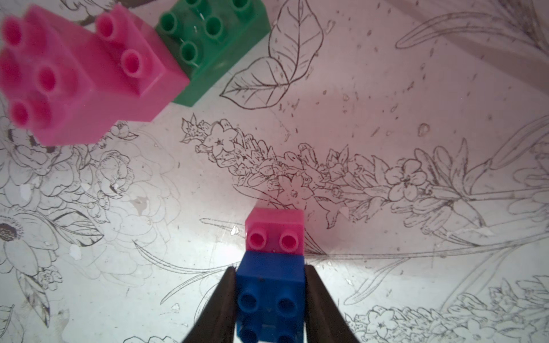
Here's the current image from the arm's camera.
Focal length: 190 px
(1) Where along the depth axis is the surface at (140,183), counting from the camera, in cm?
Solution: It's roughly 13.2cm from the lens.
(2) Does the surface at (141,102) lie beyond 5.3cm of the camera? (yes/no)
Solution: yes
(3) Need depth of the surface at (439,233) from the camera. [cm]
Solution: 10.8cm.
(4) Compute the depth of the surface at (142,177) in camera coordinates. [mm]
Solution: 131mm, roughly.
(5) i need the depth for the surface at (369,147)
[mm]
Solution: Somewhere near 107mm.
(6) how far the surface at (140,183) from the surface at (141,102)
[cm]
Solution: Looks like 6.6cm.
